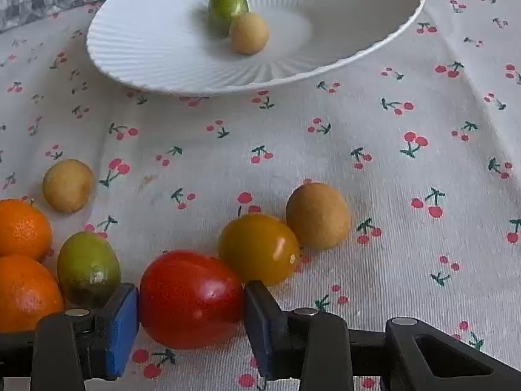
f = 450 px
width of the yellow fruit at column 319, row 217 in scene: 2.6 centimetres
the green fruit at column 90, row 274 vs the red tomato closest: the red tomato
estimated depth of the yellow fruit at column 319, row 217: 17.0 centimetres
